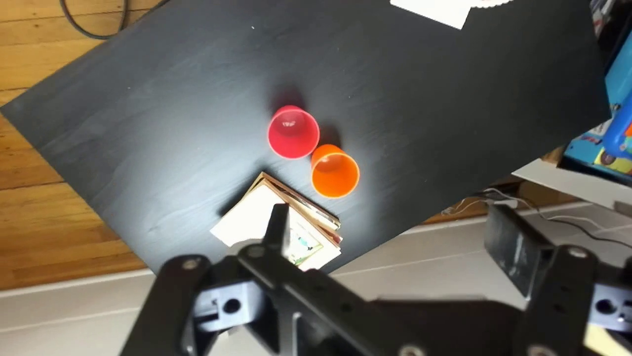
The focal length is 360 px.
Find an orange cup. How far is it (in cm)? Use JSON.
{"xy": [336, 173], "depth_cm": 63.5}
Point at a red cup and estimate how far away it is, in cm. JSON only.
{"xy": [294, 132], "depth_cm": 62.2}
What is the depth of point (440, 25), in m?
0.591
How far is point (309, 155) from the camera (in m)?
0.644
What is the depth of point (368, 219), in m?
0.703
